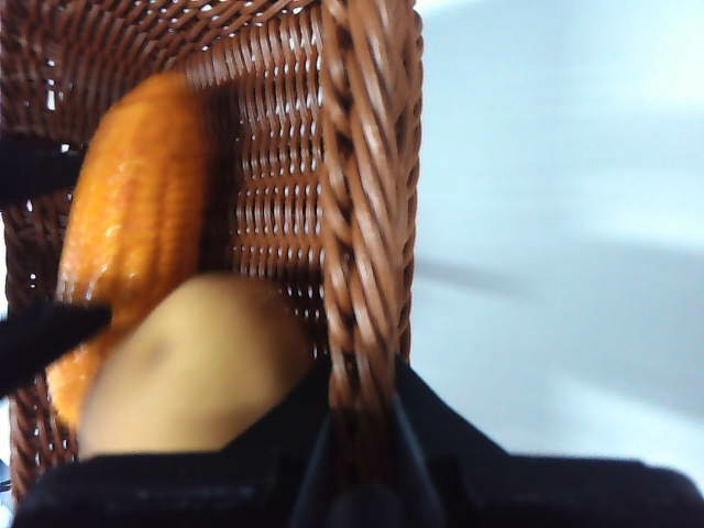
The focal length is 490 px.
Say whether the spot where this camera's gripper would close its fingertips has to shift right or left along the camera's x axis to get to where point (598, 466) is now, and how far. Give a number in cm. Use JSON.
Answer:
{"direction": "right", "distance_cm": 2.6}

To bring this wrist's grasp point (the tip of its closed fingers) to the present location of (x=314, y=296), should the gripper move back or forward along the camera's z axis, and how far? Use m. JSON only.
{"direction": "forward", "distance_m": 0.048}

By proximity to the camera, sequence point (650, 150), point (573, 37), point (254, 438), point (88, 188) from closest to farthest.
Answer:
point (254, 438), point (88, 188), point (650, 150), point (573, 37)

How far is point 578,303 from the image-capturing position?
0.241 meters

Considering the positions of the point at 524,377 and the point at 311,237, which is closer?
the point at 311,237

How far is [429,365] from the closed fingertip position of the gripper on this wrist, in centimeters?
16.0

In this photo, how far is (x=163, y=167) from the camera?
0.175 meters

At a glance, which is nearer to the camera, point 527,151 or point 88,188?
point 88,188

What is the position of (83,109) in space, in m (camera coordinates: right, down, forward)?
(-0.120, -0.066, 0.216)

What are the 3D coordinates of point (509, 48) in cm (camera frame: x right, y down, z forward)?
(8.5, -12.3, 28.6)

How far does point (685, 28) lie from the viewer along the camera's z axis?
0.238m

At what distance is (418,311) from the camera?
28.6 cm

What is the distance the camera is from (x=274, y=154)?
18.1 centimetres

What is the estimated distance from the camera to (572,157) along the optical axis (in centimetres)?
25.5

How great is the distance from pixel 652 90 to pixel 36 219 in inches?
11.18

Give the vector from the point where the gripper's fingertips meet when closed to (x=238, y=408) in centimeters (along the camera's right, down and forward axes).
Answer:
(-3.2, 0.7, 0.3)

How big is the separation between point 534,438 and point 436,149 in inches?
6.62

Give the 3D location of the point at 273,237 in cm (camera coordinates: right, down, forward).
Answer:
(-3.2, -0.9, 18.2)

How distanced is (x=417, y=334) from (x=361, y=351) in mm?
190

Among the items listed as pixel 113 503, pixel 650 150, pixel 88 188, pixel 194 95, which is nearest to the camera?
pixel 113 503

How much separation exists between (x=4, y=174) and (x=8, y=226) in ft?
0.094

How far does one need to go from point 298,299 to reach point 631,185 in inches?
6.74

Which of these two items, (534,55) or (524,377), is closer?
(524,377)

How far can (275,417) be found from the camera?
9.0 cm

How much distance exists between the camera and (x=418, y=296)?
28.8 centimetres

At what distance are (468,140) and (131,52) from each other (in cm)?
17.8

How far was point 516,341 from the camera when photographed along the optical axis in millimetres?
253
